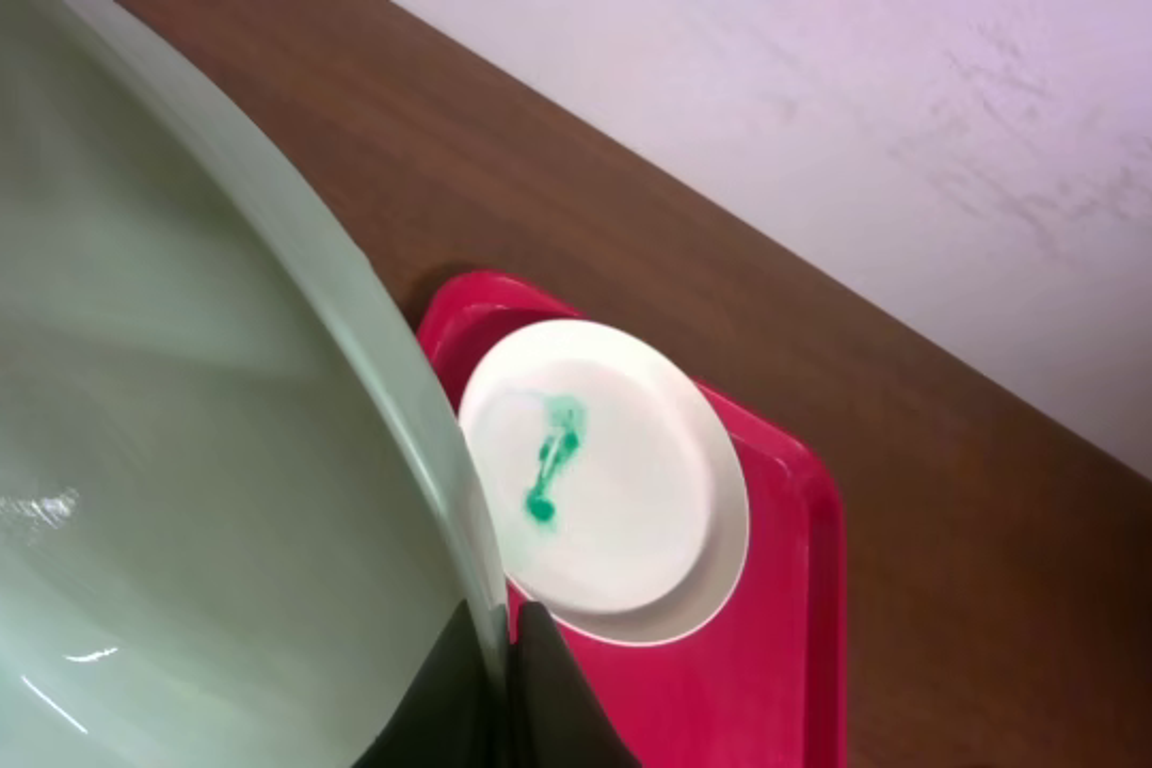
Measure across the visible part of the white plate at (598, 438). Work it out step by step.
Actual size ≈ 18.6 cm
Edge pixels: (562, 320), (660, 640)
Size in pixels = √((660 − 562)² + (640 − 320)²) = 335 px
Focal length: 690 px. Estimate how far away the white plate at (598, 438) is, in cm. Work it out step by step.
Distance = focal length × actual size / size in pixels = 690 × 18.6 / 335 = 38.3 cm
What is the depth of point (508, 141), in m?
0.513
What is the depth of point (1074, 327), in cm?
59.7
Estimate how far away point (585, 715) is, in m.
0.063
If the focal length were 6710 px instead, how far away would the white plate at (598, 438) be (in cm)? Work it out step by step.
Distance = focal length × actual size / size in pixels = 6710 × 18.6 / 335 = 372.6 cm
